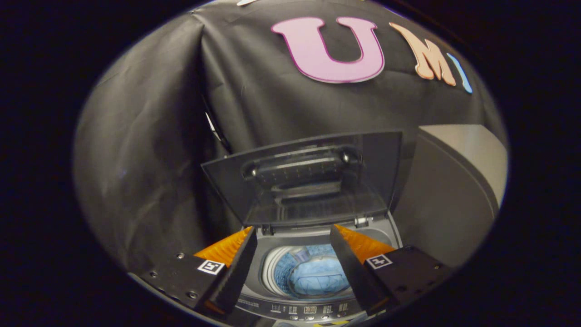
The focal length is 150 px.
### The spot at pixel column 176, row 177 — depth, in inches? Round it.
Around 10 inches

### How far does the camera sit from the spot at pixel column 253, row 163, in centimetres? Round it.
Around 26 centimetres

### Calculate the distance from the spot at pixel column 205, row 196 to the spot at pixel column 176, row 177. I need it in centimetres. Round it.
Around 11 centimetres

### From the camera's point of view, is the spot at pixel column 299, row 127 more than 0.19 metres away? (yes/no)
Yes

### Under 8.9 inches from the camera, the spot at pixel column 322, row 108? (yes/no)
No

